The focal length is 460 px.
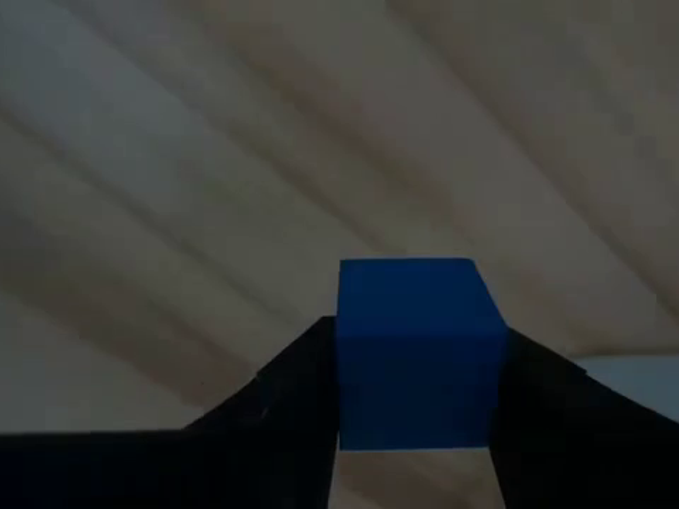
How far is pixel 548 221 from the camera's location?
5.78 inches

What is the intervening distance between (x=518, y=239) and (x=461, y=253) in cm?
1.9

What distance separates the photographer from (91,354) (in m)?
0.159

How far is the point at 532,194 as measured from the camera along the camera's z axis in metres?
0.143

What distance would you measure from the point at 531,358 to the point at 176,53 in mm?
117

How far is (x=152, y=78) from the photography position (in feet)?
0.422

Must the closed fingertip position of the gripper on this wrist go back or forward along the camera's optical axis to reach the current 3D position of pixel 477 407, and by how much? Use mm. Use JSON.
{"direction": "back", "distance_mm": 23}

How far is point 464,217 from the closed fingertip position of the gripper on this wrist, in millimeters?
54

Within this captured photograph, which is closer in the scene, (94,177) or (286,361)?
(286,361)

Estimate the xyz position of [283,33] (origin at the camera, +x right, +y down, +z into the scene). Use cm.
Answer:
(-1.5, -6.0, 12.5)

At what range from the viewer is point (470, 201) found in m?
0.144

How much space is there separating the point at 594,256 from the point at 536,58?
2.71 inches

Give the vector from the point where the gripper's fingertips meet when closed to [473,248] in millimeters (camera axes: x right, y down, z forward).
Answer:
(27, -21, 41)

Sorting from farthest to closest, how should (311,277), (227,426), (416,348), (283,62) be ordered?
(311,277) → (283,62) → (416,348) → (227,426)

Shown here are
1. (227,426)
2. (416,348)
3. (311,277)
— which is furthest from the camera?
(311,277)

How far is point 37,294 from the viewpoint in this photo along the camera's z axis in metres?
0.151

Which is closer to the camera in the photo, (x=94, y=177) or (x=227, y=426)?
(x=227, y=426)

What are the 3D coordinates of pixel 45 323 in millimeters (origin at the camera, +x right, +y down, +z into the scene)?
(-95, 22, 154)

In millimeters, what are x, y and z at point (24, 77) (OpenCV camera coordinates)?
(-84, -48, 128)

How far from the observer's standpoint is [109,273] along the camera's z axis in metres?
0.149

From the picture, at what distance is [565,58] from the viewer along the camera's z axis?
0.129m

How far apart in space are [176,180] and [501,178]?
0.325 feet

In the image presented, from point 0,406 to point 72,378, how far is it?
0.093 ft

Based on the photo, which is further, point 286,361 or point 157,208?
point 157,208

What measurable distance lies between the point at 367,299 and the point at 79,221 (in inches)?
3.96

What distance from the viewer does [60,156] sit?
5.33 inches

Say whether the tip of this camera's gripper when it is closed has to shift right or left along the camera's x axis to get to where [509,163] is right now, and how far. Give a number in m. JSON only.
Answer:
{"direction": "right", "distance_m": 0.036}
